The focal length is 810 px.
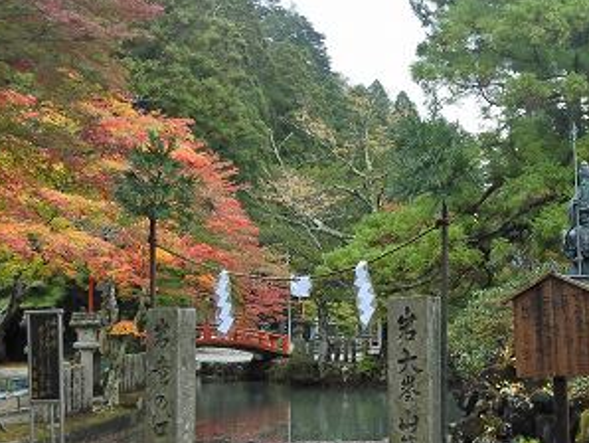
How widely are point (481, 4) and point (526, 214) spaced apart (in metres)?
4.77

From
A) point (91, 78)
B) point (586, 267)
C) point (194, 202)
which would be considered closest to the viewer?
point (91, 78)

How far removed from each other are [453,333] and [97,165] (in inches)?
271

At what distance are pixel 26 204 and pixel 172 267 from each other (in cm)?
485

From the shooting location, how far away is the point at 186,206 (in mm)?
18964

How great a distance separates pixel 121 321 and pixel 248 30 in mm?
19672

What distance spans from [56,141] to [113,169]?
4062 millimetres

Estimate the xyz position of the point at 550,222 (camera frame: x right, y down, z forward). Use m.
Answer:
(5.05, 0.01, 15.41)

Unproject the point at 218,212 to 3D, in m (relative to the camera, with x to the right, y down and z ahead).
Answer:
(-2.02, -0.23, 23.42)

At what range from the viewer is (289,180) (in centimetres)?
3097

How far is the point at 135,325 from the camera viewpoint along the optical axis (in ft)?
69.1

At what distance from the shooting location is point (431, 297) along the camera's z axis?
5.41m

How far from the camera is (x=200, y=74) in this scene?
31.5m

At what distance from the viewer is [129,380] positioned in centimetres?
2154

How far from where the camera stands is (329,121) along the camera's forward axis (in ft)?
122

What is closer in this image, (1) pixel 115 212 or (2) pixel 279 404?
(1) pixel 115 212

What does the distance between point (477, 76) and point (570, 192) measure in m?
3.45

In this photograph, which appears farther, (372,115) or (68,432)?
(372,115)

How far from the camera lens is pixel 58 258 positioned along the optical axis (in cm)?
1743

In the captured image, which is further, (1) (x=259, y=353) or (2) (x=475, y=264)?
(1) (x=259, y=353)

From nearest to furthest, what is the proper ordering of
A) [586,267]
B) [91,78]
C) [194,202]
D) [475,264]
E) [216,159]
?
[91,78]
[586,267]
[475,264]
[194,202]
[216,159]

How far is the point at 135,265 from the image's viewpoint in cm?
1952

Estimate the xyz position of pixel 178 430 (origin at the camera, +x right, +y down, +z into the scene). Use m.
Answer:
(-0.85, 1.59, 6.33)
